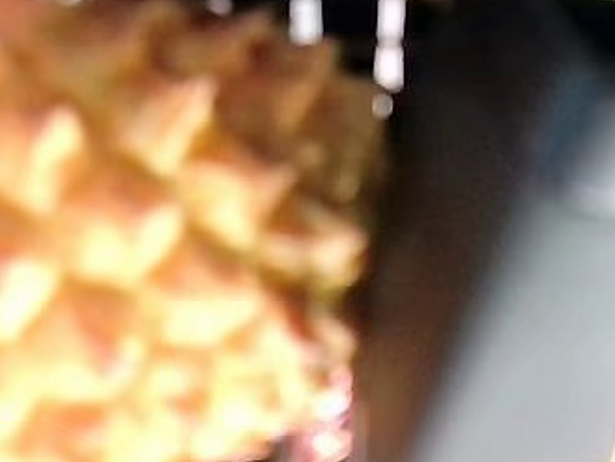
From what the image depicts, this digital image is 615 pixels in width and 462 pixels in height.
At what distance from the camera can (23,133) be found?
0.075 meters

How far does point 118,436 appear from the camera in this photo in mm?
93

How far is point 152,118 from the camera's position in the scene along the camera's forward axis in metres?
0.080

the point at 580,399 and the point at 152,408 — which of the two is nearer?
the point at 580,399

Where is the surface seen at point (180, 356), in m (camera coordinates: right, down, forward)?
(-0.020, 0.019, 0.091)

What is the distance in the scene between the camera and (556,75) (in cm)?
5.0

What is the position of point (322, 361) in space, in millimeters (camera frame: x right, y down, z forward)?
(3, 21, 95)

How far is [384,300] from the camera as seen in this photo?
86 mm

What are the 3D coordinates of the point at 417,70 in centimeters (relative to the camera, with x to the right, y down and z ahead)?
(1.5, -2.1, 7.3)

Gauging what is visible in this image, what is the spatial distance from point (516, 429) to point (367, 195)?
37 millimetres

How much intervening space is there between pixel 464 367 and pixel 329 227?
0.030 meters

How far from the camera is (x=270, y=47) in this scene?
8.9cm

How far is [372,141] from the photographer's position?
89 millimetres

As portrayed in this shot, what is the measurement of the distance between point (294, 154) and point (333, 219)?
12mm

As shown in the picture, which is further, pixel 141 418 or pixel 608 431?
pixel 141 418

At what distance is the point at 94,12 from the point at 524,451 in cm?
8.5

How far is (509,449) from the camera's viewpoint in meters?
0.073

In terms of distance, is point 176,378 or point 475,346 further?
point 176,378

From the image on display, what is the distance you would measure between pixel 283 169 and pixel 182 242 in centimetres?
1.9

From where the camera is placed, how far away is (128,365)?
0.087 metres
